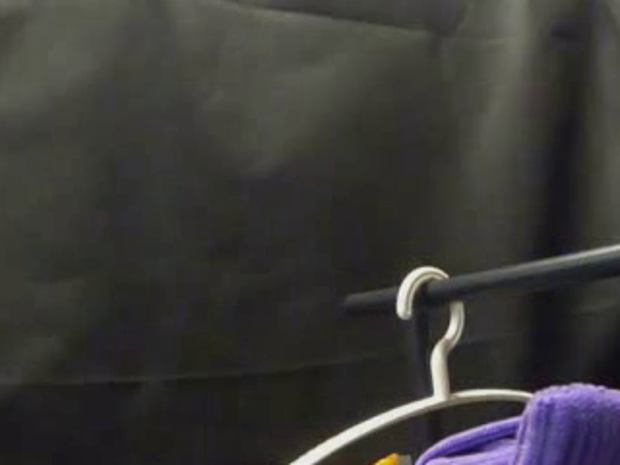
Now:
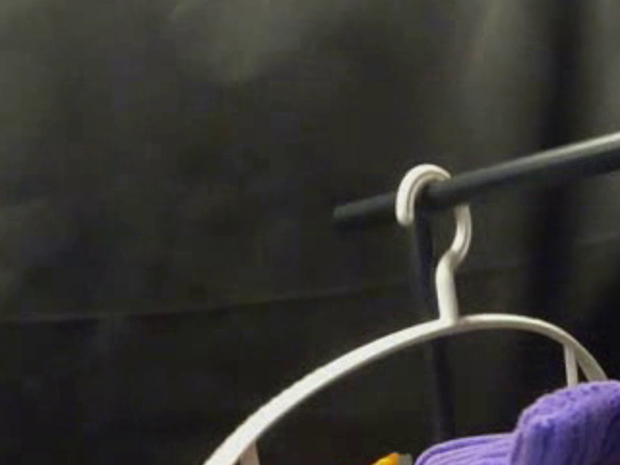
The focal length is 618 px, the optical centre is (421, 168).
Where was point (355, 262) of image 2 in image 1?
[365, 337]
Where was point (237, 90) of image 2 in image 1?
[261, 179]
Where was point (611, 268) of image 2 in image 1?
[607, 334]
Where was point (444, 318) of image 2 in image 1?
[438, 396]
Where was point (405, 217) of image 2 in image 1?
[405, 313]
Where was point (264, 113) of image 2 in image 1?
[285, 200]
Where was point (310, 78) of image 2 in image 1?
[327, 166]
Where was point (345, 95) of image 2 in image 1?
[359, 182]
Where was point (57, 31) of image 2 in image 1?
[96, 123]
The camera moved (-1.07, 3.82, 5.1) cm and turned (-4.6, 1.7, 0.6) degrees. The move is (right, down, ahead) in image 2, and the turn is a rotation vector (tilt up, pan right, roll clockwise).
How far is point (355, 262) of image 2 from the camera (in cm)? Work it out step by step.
In image 1: (365, 337)
Lens distortion: too large to triangulate
Estimated depth ≈ 45.5 cm
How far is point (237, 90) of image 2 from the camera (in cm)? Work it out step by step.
In image 1: (261, 179)
Lens distortion: too large to triangulate
Estimated depth ≈ 44.6 cm
